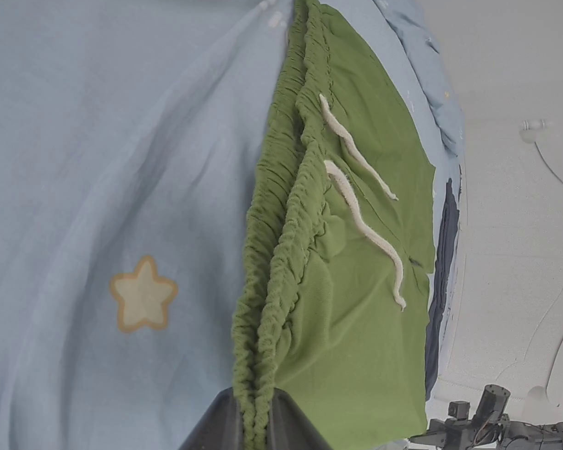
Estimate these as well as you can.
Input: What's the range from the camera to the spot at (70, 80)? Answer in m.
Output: ~0.079 m
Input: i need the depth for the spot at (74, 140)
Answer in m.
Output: ~0.081 m
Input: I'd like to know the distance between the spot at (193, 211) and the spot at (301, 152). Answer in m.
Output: ~0.081 m
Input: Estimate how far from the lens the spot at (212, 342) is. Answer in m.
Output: ~0.121 m
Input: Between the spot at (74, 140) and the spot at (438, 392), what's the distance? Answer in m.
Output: ~1.133 m
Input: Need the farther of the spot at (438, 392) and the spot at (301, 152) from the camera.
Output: the spot at (438, 392)
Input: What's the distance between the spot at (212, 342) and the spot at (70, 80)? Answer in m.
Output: ~0.157 m
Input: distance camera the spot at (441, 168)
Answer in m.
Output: ~0.695 m
